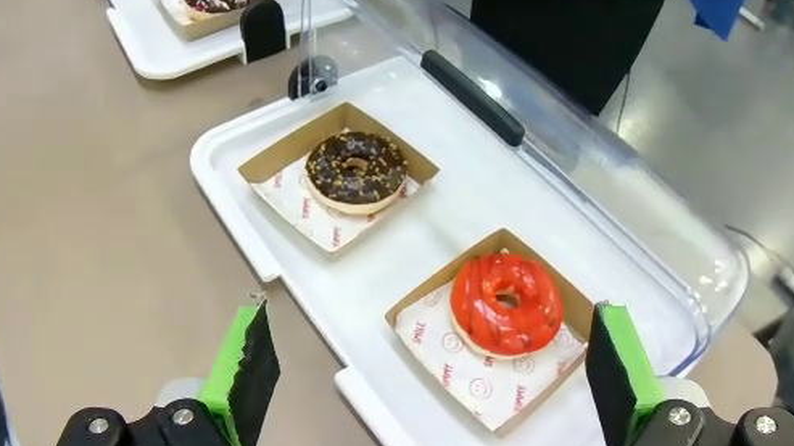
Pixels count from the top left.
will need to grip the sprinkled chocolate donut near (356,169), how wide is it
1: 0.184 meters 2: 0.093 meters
2
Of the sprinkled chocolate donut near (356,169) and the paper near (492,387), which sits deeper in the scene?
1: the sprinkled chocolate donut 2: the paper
1
